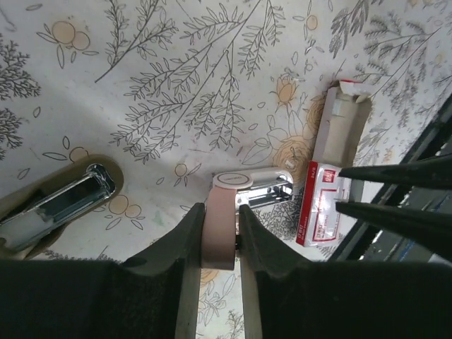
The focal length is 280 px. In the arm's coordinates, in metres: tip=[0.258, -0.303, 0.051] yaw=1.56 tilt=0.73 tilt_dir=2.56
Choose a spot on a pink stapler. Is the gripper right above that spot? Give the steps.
Pink stapler: pixel (247, 183)
Where the gripper would land: (220, 207)
Offset right in the image ≈ 0.026 m
Offset up in the image ≈ 0.005 m
Image right, in the arm's axes = (cos(yaw), sin(yaw)) = (cos(1.56), sin(1.56)) = (0.011, 1.000)
Image up, in the arm's axes = (-sin(yaw), cos(yaw)) = (-1.000, 0.011)
Move = offset right * image right + offset up * image up = 0.026 * (0.011, 1.000) + 0.005 * (-1.000, 0.011) = (-0.005, 0.026) m
New position = tip + move = (0.258, -0.303) + (-0.005, 0.026) = (0.253, -0.277) m
Distance to move = sqrt((-0.005)^2 + 0.026^2) = 0.026 m
Lined up (within 0.02 m)? 0.026 >= 0.02, so no
